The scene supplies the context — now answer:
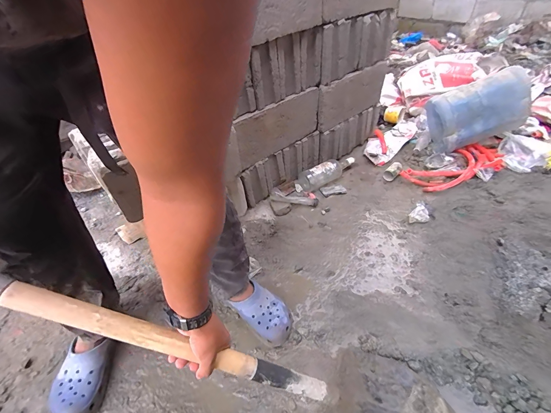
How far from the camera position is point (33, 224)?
46.8cm

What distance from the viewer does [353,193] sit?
3.952ft

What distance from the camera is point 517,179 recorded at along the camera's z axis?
105.5 cm

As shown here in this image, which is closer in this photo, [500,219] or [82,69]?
[82,69]

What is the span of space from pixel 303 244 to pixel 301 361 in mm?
402

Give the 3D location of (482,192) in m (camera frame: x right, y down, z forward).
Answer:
(0.794, -0.055, 1.076)

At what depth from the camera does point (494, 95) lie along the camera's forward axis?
108.7cm

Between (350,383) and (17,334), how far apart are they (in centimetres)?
96.0

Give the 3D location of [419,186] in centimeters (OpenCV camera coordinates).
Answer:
(60.9, -8.5, 118.7)

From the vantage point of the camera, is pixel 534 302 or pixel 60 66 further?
pixel 534 302

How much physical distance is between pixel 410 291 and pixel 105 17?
3.061ft

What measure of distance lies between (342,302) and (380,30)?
101.6 cm

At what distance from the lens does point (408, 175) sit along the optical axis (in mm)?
1224

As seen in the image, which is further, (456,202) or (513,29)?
(513,29)

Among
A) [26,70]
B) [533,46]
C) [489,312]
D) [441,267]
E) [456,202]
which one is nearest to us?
[26,70]

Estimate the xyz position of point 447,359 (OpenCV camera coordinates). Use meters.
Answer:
(0.424, 0.377, 0.691)

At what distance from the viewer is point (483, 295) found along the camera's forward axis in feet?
2.573

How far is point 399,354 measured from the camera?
715 mm

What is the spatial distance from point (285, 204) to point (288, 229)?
0.108 m

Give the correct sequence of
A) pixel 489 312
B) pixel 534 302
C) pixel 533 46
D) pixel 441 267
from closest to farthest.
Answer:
pixel 534 302 → pixel 489 312 → pixel 441 267 → pixel 533 46

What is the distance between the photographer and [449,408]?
622mm

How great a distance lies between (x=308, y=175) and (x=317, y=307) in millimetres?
538

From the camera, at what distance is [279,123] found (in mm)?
1029
